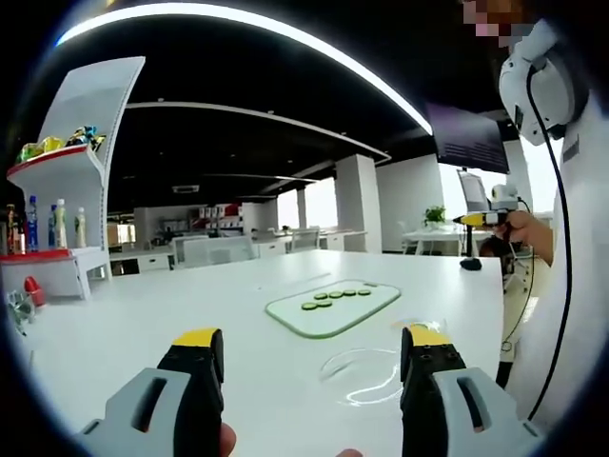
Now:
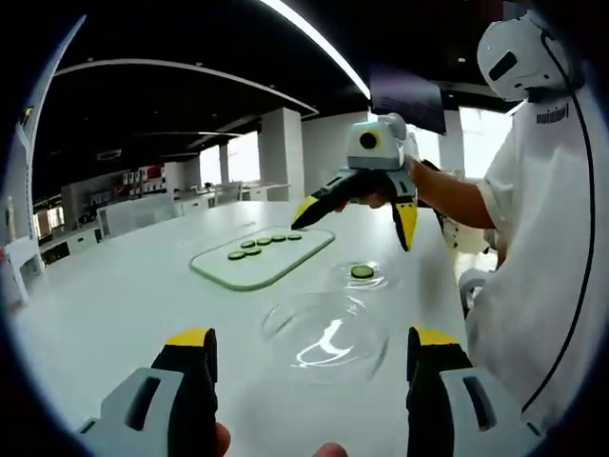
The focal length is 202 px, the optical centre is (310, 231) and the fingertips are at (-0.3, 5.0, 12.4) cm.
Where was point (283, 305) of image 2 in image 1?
[344, 353]
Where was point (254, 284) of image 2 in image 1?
[322, 333]
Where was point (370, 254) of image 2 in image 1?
[431, 312]
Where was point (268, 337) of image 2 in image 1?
[324, 378]
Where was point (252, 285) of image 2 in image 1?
[321, 334]
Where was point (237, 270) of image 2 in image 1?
[308, 320]
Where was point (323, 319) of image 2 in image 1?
[379, 368]
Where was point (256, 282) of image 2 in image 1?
[324, 332]
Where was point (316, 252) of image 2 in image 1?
[382, 308]
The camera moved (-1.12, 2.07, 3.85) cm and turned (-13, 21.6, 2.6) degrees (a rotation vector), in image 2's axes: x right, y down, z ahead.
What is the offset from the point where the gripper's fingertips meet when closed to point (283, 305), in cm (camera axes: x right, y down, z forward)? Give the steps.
Match in image 1: (344, 353)
Lens distortion: too large to triangulate
Estimated depth ≈ 22.2 cm
Right of the camera ≈ -3.2 cm
Down from the camera ≈ 8.5 cm
Offset = (right, down, depth) - fingertips = (-3.2, 8.5, 22.2) - (-0.3, 5.0, 12.4) = (-2.9, 3.5, 9.8) cm
Between the fingers? no
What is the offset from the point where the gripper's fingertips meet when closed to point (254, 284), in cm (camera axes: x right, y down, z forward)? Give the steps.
Match in image 1: (322, 333)
Lens distortion: small
Without the rotation = (322, 333) rotated by (13, -21.6, -2.6) degrees = (249, 284)
Disparity in x = 249 - 254 = -5 px, too small to triangulate
Estimated depth ≈ 25.9 cm
Right of the camera ≈ -7.6 cm
Down from the camera ≈ 7.1 cm
Offset = (right, down, depth) - fingertips = (-7.6, 7.1, 25.9) - (-0.3, 5.0, 12.4) = (-7.3, 2.1, 13.5) cm
Between the fingers? no
